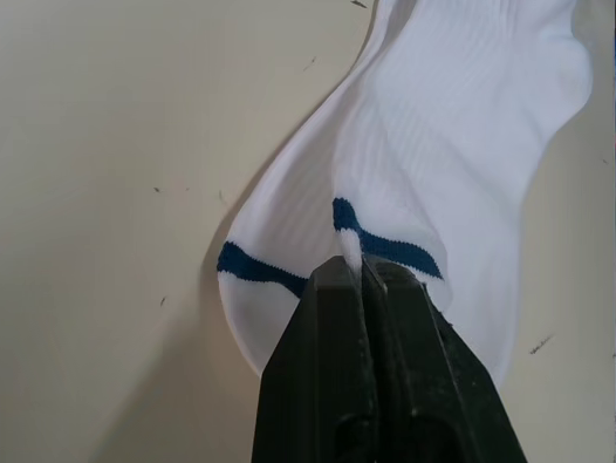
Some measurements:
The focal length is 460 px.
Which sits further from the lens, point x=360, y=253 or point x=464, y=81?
point x=464, y=81

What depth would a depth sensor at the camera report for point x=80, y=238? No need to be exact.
~112 mm

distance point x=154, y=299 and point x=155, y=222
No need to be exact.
~21 mm

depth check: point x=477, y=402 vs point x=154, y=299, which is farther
point x=154, y=299

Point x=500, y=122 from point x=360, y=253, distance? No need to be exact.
~119 mm

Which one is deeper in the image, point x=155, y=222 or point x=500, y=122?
point x=500, y=122

